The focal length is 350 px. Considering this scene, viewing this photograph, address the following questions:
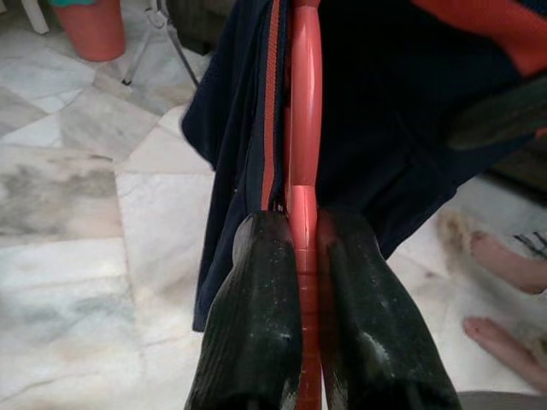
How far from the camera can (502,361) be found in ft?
2.92

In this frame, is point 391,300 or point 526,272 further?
point 526,272

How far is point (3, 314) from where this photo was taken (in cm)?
77.5

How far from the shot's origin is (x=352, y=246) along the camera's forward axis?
7.1 centimetres

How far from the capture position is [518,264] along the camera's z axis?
858mm

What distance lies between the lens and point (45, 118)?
1.12 meters

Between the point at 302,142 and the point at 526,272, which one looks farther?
the point at 526,272

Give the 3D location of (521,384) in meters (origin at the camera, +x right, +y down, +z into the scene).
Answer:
(0.629, 0.463, 0.883)

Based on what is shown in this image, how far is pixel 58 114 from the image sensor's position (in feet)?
3.75

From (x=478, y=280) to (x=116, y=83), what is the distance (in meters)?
1.39

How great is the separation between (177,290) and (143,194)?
319mm

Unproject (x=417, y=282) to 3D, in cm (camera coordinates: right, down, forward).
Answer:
(40.6, 22.4, 99.0)

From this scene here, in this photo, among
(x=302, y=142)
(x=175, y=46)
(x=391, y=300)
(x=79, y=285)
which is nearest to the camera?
(x=391, y=300)

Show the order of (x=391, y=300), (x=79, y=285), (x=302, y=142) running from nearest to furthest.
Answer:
1. (x=391, y=300)
2. (x=302, y=142)
3. (x=79, y=285)

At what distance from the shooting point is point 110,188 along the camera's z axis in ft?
3.27

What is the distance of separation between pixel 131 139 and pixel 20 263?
0.47 m

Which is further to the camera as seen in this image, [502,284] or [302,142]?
[502,284]

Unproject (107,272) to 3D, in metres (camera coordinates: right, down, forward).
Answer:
(-0.423, 0.171, 0.856)

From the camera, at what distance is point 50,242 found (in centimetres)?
88.4

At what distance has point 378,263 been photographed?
6.7 cm

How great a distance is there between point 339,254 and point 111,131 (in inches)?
48.08

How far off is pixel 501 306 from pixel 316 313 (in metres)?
1.15

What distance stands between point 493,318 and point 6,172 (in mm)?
1449
